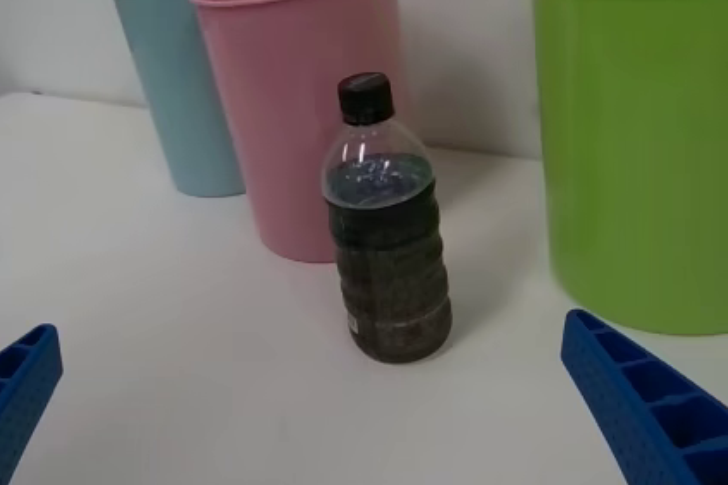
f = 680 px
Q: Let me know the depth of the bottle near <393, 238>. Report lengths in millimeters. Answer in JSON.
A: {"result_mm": 392}
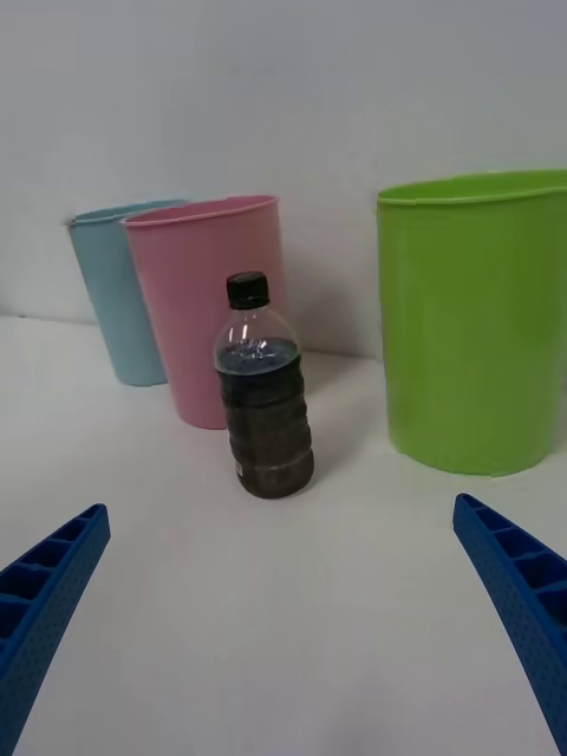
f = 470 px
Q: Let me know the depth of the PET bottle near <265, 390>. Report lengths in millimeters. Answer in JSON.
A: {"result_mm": 347}
